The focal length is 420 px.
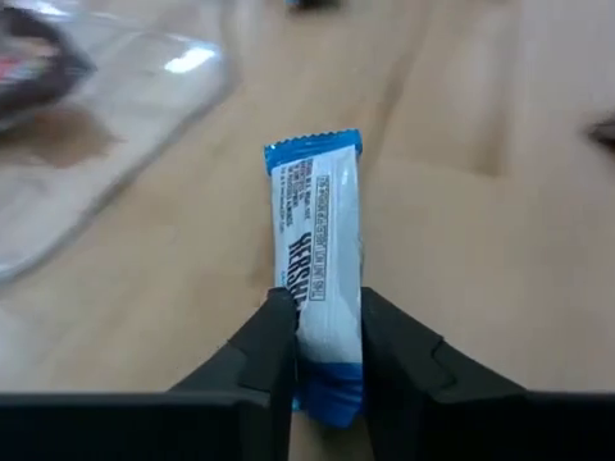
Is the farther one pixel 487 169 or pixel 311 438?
pixel 487 169

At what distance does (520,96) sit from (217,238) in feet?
0.431

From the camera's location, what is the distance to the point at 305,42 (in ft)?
0.656

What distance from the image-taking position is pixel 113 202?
0.471 feet

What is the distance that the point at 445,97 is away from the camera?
170mm

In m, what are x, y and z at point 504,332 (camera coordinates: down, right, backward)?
(0.027, 0.051, -0.111)

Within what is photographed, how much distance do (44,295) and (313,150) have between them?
9.5cm

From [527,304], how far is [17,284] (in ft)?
0.496

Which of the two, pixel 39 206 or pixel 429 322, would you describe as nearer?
pixel 429 322

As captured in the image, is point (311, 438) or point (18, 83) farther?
point (18, 83)

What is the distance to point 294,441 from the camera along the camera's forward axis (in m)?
0.097

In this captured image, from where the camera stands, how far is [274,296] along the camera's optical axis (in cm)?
9.9

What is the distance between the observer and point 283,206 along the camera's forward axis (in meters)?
0.122

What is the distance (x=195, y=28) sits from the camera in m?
0.213

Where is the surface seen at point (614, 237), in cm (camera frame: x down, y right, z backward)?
(0.2, 9.1, -12.7)

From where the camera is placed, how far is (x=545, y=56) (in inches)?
7.24

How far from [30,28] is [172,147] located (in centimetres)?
7.4
